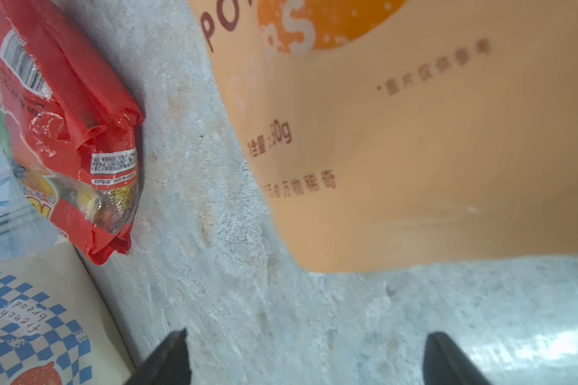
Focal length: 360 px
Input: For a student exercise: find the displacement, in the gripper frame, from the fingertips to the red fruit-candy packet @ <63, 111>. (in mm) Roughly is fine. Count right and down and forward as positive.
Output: (-148, -10, +136)
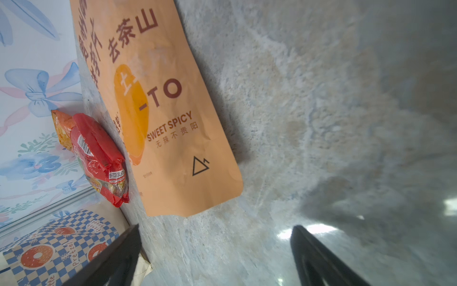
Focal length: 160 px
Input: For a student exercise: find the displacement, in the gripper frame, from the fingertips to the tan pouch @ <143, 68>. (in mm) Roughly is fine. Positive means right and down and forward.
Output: (-53, -82, +59)
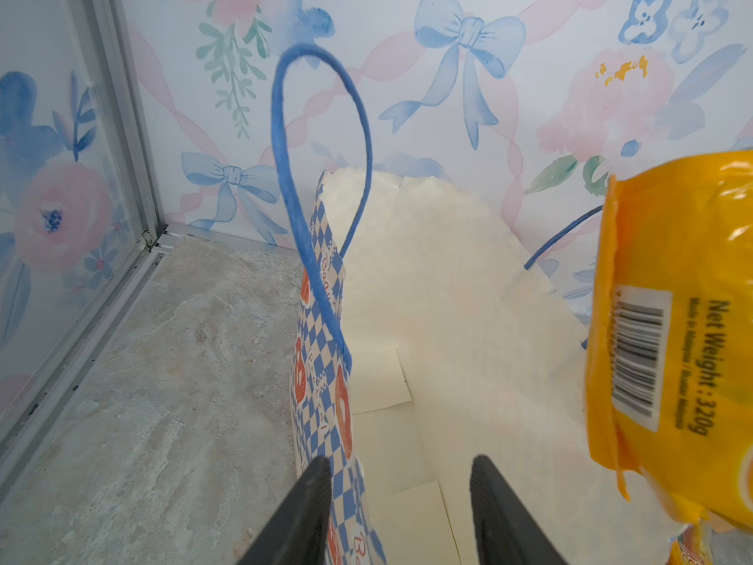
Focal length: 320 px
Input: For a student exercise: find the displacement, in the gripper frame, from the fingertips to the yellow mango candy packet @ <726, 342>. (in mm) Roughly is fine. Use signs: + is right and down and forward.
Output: (+87, -37, +8)
